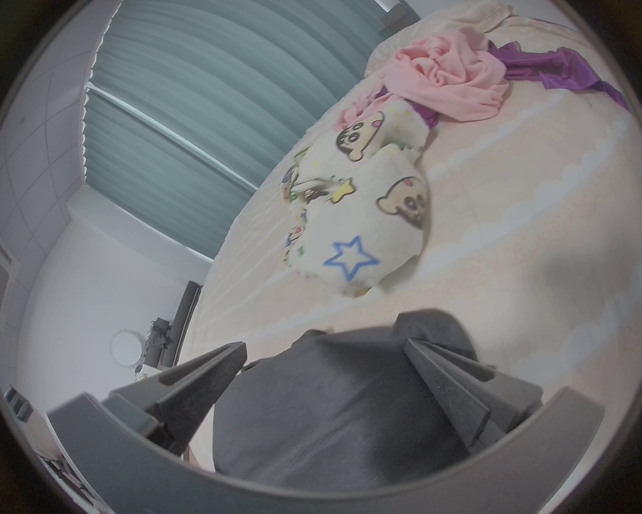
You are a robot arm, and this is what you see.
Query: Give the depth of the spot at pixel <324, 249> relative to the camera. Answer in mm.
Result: 103mm
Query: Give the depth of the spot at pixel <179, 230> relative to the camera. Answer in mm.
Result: 1949mm
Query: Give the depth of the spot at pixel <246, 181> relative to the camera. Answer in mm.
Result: 1494mm
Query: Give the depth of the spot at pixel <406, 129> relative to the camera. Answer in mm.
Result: 128mm
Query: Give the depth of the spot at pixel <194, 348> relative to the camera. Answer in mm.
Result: 526mm
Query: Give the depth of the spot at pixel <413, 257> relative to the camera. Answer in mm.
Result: 111mm
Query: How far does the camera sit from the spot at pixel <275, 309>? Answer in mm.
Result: 216mm
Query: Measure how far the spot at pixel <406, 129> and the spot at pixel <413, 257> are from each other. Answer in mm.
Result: 121mm
